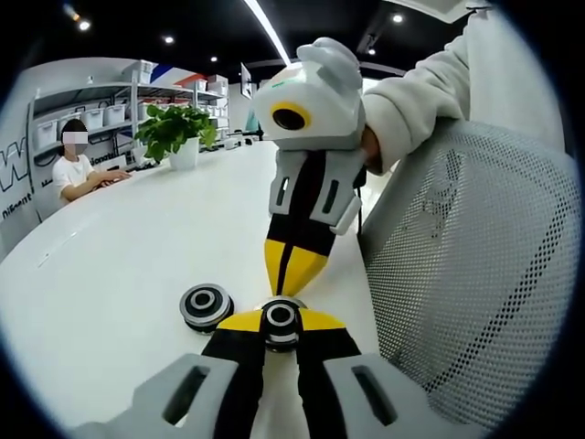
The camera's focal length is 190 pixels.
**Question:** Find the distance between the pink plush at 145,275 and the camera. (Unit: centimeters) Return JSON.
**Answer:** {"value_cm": null}

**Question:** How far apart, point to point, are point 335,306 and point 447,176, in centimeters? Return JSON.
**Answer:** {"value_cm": 17.0}

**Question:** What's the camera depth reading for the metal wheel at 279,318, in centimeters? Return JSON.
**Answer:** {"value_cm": 12.1}

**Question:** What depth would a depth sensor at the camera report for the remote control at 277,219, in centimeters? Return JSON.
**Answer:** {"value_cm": null}

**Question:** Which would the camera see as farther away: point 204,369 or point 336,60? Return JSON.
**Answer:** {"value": "point 336,60"}

